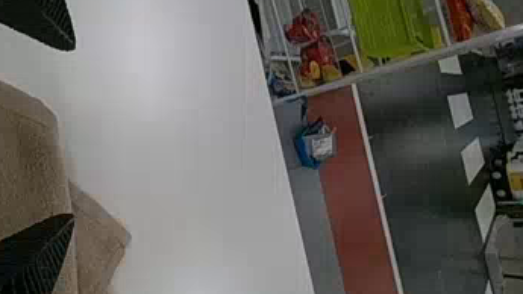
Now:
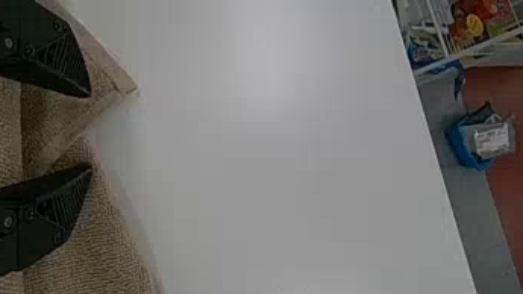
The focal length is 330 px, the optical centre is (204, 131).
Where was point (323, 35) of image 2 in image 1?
[236, 157]
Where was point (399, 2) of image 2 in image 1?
[264, 35]
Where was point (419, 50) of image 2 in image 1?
[278, 82]
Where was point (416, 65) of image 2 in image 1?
[277, 96]
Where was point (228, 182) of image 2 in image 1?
[186, 282]
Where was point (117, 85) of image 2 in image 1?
[119, 238]
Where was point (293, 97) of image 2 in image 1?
[220, 209]
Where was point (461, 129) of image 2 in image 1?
[304, 138]
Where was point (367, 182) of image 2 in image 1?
[262, 255]
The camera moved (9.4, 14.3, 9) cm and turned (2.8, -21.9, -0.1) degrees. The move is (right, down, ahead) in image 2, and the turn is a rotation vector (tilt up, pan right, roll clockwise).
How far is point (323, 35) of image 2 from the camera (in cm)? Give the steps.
In image 1: (236, 157)
Lens distortion: small
With the camera's turn undone = (236, 157) rotated by (-2.8, 21.9, 0.1) degrees = (376, 178)
Parallax in y = 178 − 35 = 143 px
Pixels from centre = 178 − 131 = 47 px
Depth = (focal length × move down − pixels from centre × move ahead) / parallax = (330 × 14.3 − 47 × 9) / 143 = (4719 − 423) / 143 = 4296 / 143 = 30.0 cm
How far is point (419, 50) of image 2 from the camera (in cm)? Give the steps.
In image 1: (278, 82)
Lens distortion: small
With the camera's turn undone = (278, 82) rotated by (-2.8, 21.9, 0.1) degrees = (430, 91)
Parallax in y = 91 − 50 = 41 px
Pixels from centre = 91 − 131 = -40 px
Depth = (focal length × move down − pixels from centre × move ahead) / parallax = (330 × 14.3 − (-40) × 9) / 41 = (4719 − (-360)) / 41 = 5079 / 41 = 123.9 cm
